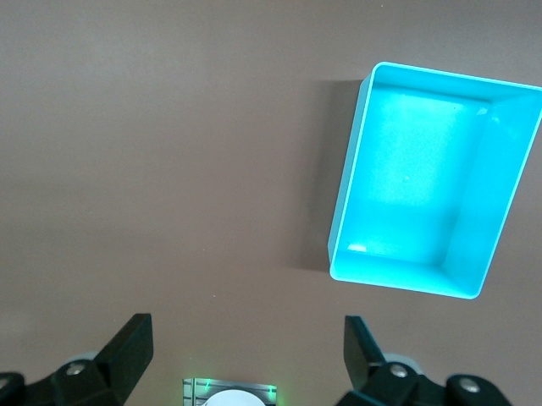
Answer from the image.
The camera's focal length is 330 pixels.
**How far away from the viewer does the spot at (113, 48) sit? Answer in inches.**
The camera is 20.8 inches from the spot at (113, 48).

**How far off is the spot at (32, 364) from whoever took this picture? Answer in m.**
Around 0.684 metres.

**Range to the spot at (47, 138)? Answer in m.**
Estimated at 0.567 metres.

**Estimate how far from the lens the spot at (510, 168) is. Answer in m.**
I'd estimate 0.465 metres.

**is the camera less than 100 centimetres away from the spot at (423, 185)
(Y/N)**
Y

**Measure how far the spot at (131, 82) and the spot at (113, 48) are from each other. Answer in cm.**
About 5.8 centimetres, straight-line.

